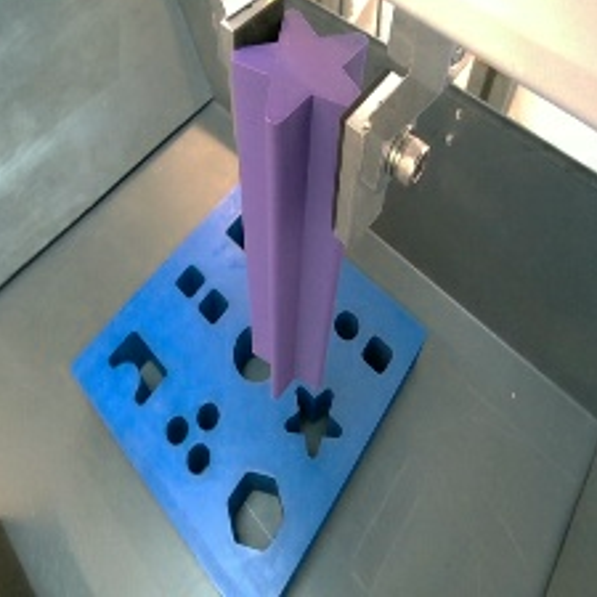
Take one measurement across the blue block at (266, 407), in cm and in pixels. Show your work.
Physical size ≈ 22.4 cm
Endpoints: (137, 291), (346, 480)
Size in pixels = √((346 - 137)² + (480 - 291)²) = 282 px
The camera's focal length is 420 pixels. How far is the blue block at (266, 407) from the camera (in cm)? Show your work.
Depth = focal length × physical size / size in pixels = 420 × 22.4 / 282 = 33.4 cm
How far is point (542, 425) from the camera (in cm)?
37.3
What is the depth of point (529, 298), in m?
0.373
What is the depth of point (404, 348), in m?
0.358
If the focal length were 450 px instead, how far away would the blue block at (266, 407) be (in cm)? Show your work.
Depth = focal length × physical size / size in pixels = 450 × 22.4 / 282 = 35.7 cm
